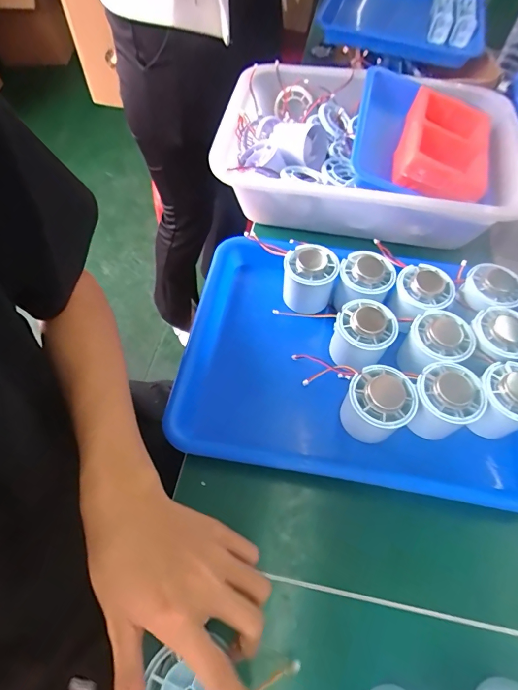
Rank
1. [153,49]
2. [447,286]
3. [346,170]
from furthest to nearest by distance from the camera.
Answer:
[153,49] → [346,170] → [447,286]

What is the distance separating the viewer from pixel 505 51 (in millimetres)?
638

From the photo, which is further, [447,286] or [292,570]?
[447,286]

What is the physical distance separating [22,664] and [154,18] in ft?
2.318

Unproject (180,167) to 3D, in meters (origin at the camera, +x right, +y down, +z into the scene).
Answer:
(-0.141, -0.319, 0.685)

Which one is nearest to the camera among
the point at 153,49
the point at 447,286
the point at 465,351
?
the point at 465,351

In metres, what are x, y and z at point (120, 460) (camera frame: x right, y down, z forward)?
(-0.097, 0.081, 0.266)

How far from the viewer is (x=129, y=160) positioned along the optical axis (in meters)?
1.720

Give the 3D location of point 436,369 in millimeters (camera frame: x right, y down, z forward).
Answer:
(153, 21, 329)

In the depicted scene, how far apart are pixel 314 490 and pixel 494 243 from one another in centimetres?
34.7

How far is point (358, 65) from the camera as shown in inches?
21.11

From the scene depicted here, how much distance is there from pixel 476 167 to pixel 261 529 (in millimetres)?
459

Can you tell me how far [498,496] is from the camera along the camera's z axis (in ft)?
0.987

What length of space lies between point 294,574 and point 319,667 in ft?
0.416

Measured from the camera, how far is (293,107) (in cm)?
54.4

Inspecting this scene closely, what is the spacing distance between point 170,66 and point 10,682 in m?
0.692

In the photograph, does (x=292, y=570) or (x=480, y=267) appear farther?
(x=480, y=267)

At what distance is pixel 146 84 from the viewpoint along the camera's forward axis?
57.1 cm

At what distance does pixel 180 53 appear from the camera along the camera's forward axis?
1.699 ft

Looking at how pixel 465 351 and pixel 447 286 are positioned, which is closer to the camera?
pixel 465 351

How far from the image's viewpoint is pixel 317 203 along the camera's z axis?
41.7 cm

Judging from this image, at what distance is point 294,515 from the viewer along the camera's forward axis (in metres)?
0.324

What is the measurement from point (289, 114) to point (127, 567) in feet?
1.873
